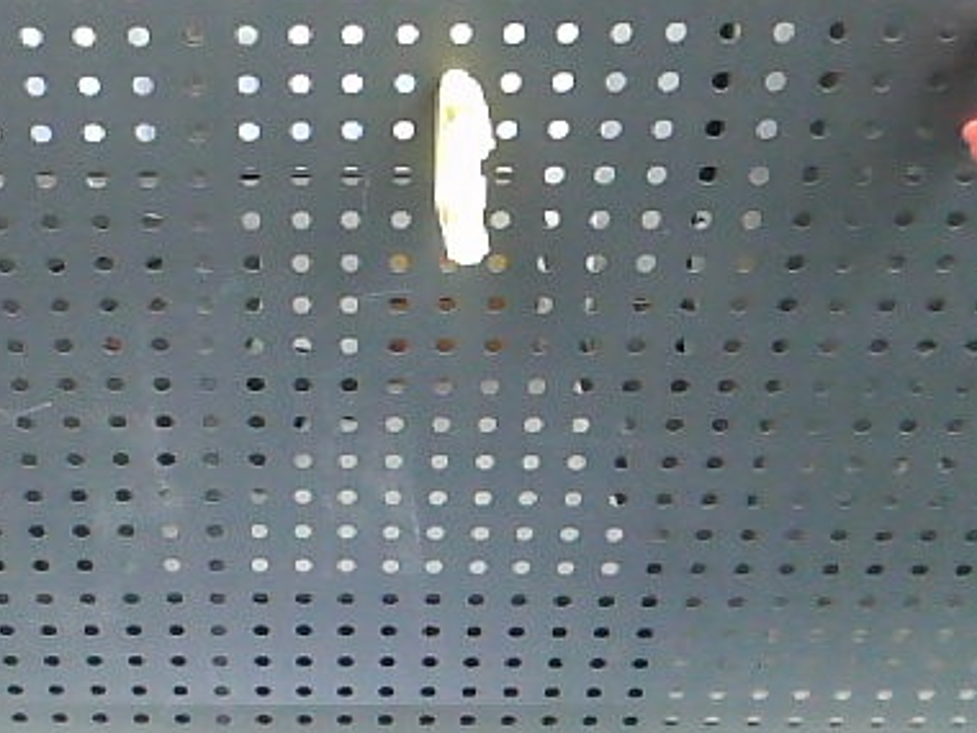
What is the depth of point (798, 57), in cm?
37.9
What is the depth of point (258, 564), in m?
0.461
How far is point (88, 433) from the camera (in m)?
0.437
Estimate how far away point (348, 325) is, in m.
0.417
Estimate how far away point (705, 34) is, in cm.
37.3
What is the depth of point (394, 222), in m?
0.403
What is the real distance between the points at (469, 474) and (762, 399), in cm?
10.3
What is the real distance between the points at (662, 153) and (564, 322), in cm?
6.6
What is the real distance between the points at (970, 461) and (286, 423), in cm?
23.8
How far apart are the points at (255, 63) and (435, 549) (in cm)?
19.6
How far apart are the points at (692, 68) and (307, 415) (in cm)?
17.1
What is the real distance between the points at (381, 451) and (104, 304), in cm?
10.9
